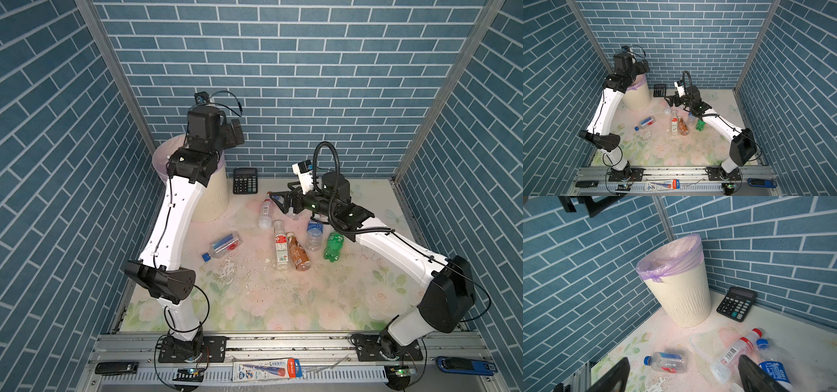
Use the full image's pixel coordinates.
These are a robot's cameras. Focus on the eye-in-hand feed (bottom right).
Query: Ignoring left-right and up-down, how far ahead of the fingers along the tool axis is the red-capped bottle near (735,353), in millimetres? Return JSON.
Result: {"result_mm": 162}
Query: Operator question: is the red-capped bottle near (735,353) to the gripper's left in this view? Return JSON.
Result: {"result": false}
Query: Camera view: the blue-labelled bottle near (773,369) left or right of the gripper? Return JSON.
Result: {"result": "right"}
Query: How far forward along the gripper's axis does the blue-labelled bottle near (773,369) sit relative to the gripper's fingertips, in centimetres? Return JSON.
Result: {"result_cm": 10.6}
